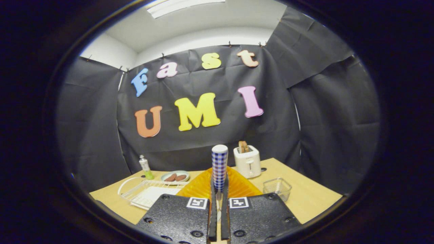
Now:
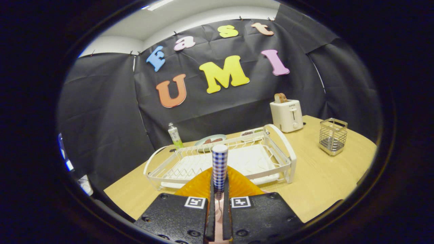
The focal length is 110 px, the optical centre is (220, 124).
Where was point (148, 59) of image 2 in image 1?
[132, 81]
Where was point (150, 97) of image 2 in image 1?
[128, 122]
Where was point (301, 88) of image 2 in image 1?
[274, 129]
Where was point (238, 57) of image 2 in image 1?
[213, 94]
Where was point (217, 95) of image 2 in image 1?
[187, 134]
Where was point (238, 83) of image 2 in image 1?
[209, 123]
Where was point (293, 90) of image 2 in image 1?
[264, 131]
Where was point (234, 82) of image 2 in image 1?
[205, 122]
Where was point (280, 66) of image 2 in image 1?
[254, 106]
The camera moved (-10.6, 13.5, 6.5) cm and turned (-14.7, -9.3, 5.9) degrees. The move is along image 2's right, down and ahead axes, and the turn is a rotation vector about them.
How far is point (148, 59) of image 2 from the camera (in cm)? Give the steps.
In image 1: (132, 81)
Lens distortion: too large to triangulate
Estimated depth ≈ 75.6 cm
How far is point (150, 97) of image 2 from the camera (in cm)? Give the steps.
In image 1: (128, 122)
Lens distortion: too large to triangulate
Estimated depth ≈ 82.2 cm
